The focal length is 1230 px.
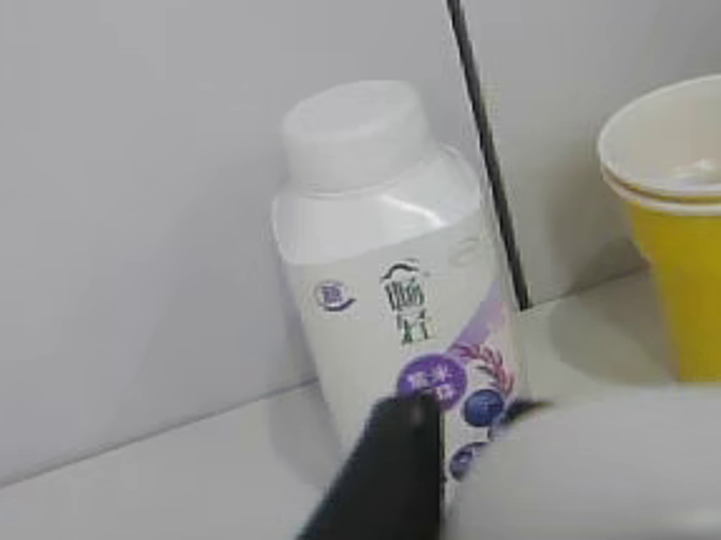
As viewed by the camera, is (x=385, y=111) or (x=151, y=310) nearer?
(x=385, y=111)

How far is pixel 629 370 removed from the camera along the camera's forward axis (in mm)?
401

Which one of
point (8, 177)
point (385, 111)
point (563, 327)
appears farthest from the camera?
point (563, 327)

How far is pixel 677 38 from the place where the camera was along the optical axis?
1.369ft

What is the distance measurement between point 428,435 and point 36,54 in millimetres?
293

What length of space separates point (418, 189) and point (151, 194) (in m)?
0.11

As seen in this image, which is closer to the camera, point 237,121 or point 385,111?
point 385,111

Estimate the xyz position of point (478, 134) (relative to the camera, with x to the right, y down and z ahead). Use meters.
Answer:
(0.040, -0.046, 0.415)

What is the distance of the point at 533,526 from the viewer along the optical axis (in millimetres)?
90

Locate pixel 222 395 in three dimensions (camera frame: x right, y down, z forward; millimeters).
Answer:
(-47, 43, 437)

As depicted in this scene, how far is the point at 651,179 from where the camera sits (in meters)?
0.36

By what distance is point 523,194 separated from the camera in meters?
0.43

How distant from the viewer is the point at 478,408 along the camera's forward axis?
13.56 inches

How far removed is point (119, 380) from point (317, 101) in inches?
5.36

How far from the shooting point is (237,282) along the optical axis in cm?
42.0

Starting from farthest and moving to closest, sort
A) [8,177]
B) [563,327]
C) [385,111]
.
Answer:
[563,327] > [8,177] > [385,111]

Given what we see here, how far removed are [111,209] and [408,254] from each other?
0.396ft

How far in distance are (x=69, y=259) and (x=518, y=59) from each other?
0.16 metres

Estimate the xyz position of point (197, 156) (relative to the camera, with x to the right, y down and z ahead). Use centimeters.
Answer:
(-5.2, -3.6, 39.8)

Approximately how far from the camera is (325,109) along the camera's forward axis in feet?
1.10

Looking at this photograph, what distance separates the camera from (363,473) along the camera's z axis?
10.2cm

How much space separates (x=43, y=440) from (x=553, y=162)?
198mm

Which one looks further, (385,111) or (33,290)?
(33,290)
